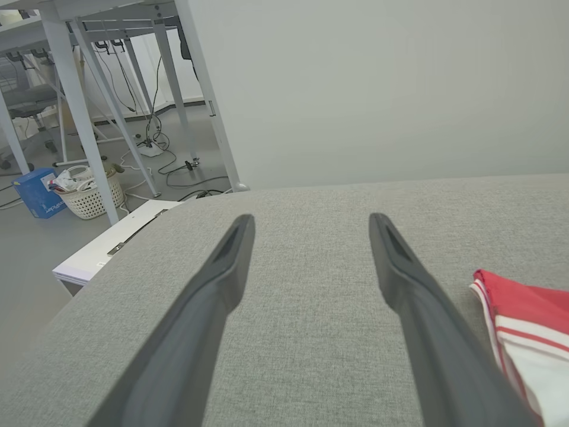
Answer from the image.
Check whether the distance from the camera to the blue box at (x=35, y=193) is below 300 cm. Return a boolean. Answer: True
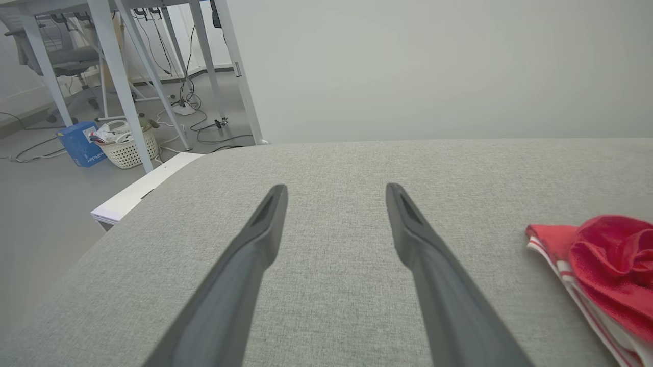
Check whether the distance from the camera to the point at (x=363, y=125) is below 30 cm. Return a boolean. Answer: False
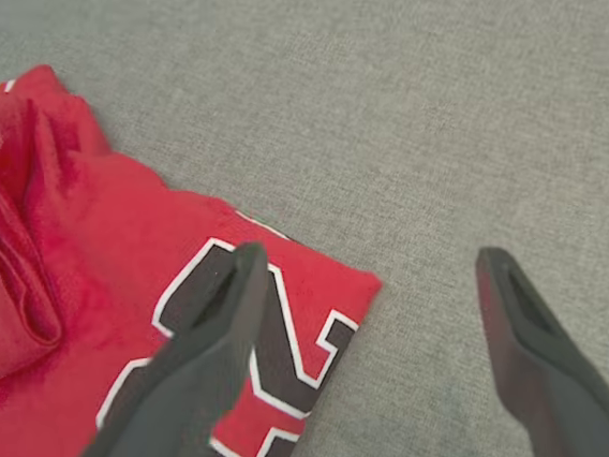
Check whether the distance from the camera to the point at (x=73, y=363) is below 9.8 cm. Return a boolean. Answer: False
